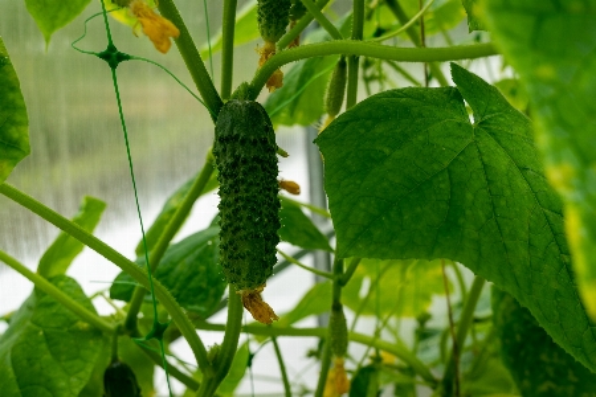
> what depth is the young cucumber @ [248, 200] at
0.448 m
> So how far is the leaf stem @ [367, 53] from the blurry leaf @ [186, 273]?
0.247 m
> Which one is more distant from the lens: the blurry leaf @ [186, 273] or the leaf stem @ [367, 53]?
the blurry leaf
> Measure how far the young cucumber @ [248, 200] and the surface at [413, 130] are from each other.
0.089 m
